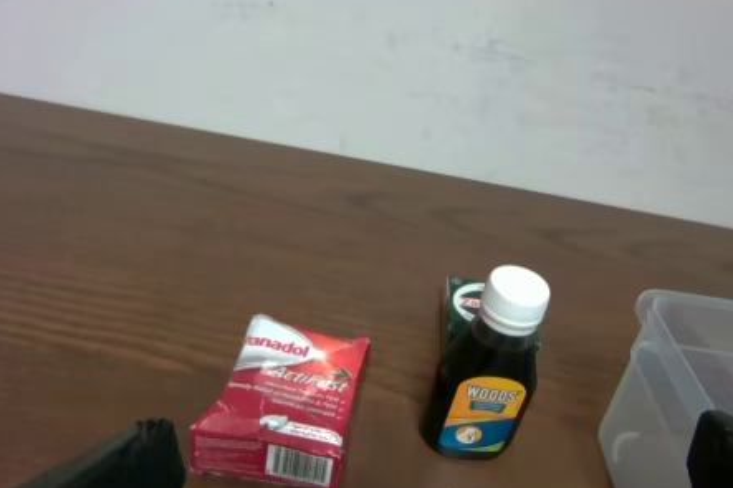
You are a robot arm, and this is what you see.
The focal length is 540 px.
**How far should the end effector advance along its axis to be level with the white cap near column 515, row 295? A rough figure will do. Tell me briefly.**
14cm forward.

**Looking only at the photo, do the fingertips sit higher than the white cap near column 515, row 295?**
No.

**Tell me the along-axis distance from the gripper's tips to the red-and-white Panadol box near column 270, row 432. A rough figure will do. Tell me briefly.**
Roughly 11cm ahead of the tips.

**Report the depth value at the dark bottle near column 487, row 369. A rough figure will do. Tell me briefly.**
Close to 26cm.

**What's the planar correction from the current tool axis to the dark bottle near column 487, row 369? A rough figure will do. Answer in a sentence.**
Move the gripper 3cm right and 9cm down.

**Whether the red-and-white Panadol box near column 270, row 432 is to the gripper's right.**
no

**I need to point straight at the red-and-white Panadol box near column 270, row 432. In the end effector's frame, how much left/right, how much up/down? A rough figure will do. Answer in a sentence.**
Shift 7cm left and 11cm down.

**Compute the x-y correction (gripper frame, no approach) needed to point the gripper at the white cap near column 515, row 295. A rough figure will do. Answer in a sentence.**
You'd move 4cm right and 5cm down.

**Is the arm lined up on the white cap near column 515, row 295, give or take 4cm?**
no

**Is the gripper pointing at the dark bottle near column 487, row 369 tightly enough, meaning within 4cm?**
no

